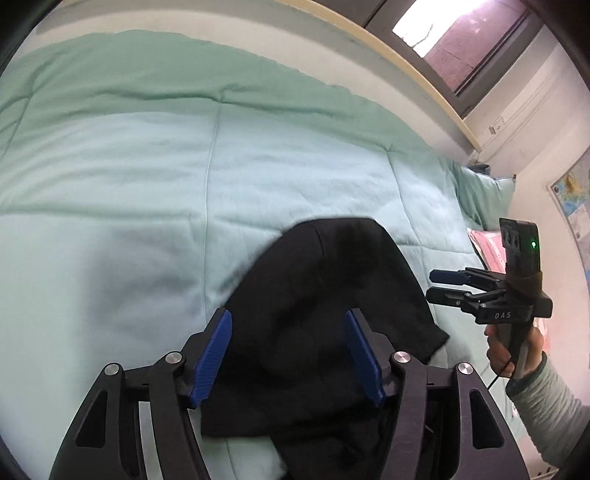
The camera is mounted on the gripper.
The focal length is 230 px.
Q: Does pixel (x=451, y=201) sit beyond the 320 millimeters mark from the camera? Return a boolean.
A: true
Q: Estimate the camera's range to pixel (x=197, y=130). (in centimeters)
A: 25 centimeters
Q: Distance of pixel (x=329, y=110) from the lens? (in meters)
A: 0.39 meters
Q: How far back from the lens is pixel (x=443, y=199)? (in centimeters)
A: 58 centimeters
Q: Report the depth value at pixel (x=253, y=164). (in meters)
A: 0.27 meters
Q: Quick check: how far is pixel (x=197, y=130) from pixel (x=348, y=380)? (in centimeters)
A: 34 centimeters
